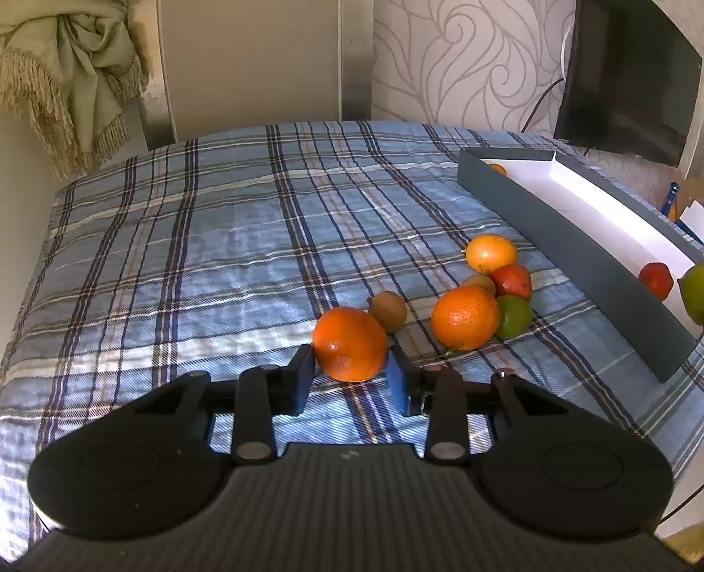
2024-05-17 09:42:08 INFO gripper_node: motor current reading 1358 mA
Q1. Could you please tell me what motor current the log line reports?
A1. The log line reports a motor current of 1358 mA.

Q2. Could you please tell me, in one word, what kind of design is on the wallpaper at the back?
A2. Swirls

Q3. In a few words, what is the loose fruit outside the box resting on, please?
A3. A blue plaid cloth

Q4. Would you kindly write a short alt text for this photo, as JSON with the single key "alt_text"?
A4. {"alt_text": "A robot gripper holding an orange fruit, with more fruit and an open box nearby"}

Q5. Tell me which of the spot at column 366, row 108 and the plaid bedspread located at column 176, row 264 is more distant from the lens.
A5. the spot at column 366, row 108

